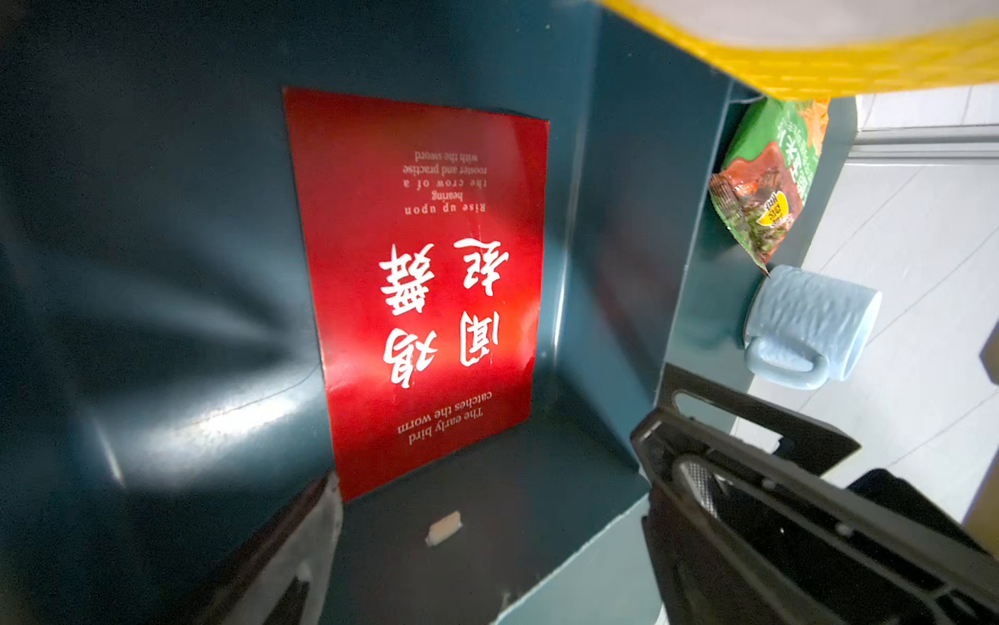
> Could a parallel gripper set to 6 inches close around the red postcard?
Yes
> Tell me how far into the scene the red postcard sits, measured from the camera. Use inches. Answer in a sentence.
The range from the camera to the red postcard is 4.8 inches.
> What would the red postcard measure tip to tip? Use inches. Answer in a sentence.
Based on the photo, the length of the red postcard is estimated at 5.3 inches.
